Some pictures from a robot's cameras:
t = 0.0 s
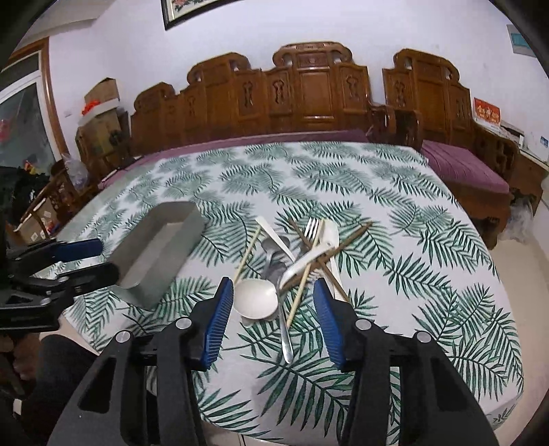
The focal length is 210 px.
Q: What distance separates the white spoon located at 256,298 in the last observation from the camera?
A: 245 millimetres.
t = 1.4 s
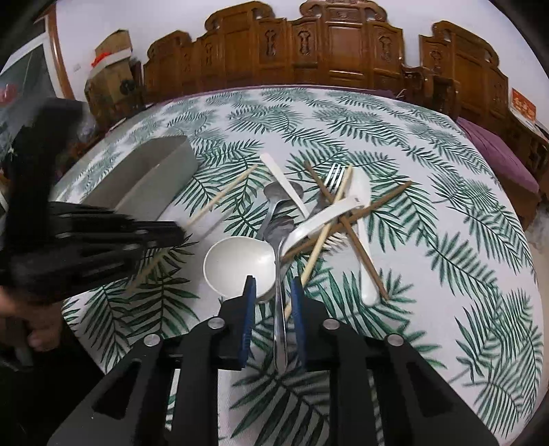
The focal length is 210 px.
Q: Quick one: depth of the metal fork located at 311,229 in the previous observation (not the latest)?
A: 351 millimetres.
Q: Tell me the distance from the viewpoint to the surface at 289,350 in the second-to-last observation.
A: 203 millimetres.
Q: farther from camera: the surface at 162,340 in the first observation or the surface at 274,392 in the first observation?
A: The surface at 274,392 in the first observation.
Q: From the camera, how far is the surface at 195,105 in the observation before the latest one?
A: 1371 millimetres.
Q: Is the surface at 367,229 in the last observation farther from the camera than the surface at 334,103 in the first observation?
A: No.
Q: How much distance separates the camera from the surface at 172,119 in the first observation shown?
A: 1470 millimetres.
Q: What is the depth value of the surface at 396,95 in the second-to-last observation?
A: 985 millimetres.
